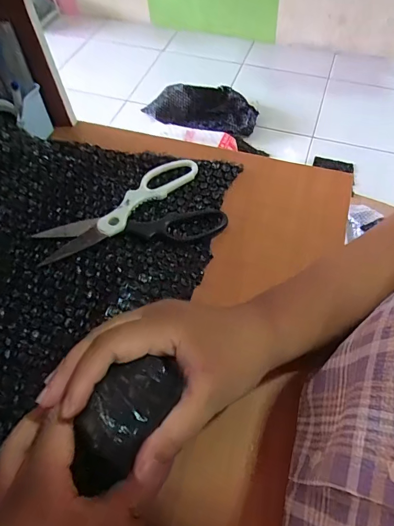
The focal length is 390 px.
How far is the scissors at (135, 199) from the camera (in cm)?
42.8
